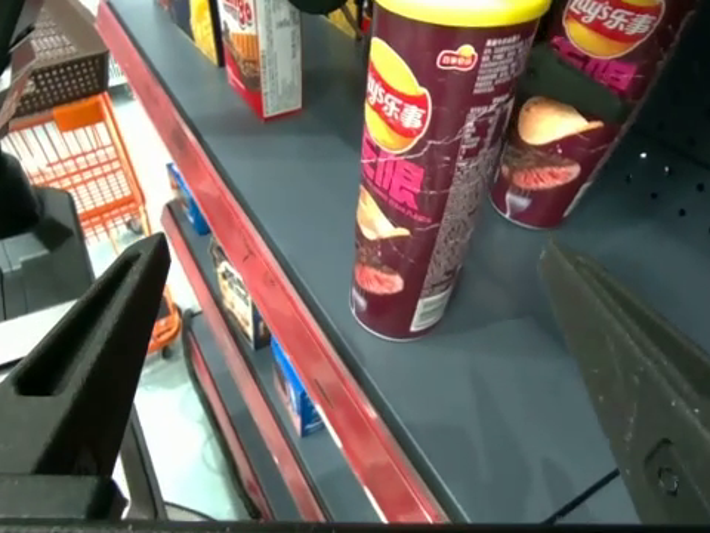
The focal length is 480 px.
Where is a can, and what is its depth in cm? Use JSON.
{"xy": [448, 52], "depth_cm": 18.1}
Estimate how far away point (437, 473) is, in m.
0.26
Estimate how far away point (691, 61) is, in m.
0.37
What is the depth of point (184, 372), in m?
1.30
